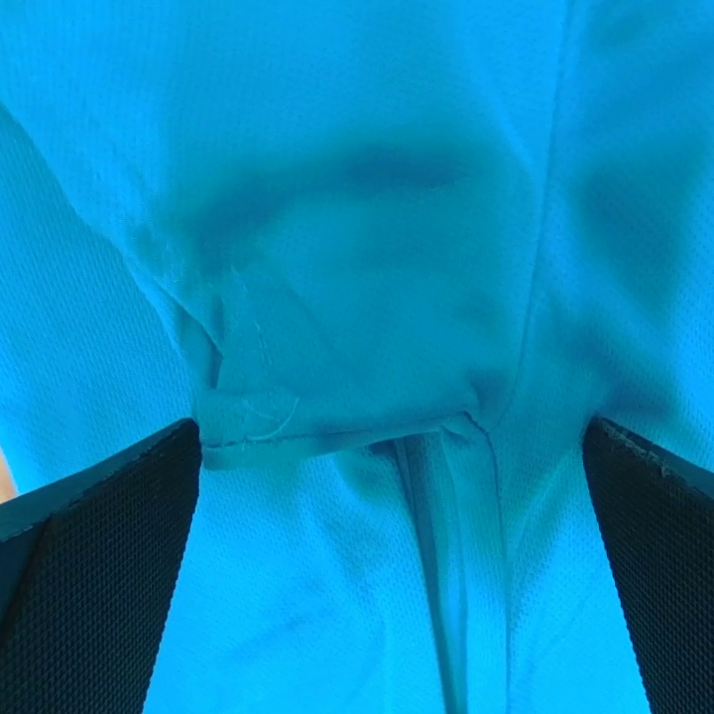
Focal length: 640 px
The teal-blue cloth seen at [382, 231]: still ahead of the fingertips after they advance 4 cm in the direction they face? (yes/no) No.
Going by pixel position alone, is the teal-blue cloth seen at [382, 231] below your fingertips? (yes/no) No.
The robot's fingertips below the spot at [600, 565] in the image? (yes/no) No.
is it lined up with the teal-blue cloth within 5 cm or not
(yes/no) Yes.
